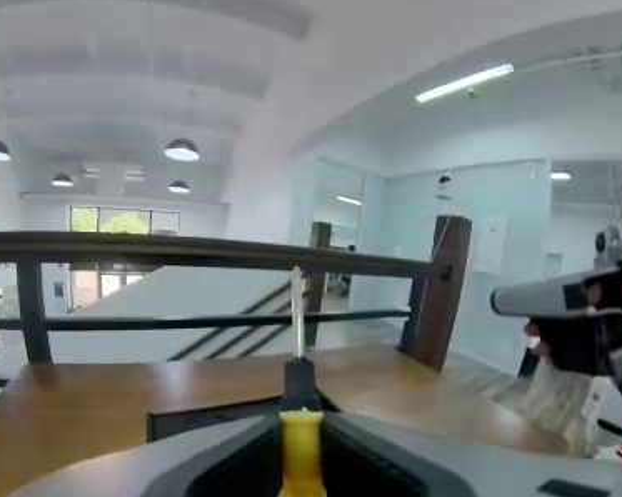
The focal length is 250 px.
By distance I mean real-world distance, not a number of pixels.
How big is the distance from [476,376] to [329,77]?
138.97 inches

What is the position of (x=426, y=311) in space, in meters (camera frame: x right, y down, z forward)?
(0.657, 0.341, 1.336)

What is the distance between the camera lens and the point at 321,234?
2.53 metres

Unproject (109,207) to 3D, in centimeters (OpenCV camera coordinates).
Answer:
(-498.5, -118.1, 529.6)

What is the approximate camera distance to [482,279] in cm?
289.3

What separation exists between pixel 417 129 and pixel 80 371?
461.5 centimetres

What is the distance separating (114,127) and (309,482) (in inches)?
273.82

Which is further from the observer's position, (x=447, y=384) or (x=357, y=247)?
(x=357, y=247)

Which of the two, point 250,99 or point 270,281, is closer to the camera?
point 270,281

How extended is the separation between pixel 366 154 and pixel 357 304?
8.528 feet

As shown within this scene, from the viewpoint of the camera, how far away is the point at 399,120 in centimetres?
401.3

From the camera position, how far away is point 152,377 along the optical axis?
17.48 inches

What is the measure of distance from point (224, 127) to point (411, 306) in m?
5.78

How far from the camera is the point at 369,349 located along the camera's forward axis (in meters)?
0.74

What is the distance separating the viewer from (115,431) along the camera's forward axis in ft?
0.88

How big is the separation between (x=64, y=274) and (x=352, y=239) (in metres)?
7.91

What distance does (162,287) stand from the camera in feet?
6.83

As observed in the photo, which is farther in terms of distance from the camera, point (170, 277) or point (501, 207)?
point (501, 207)

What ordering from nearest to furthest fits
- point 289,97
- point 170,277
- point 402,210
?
point 170,277
point 289,97
point 402,210

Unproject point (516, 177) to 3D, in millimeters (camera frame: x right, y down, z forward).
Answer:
(2494, -941, 2640)

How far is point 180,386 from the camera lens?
0.44 m

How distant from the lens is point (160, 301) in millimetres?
2035

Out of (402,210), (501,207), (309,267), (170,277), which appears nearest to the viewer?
(309,267)
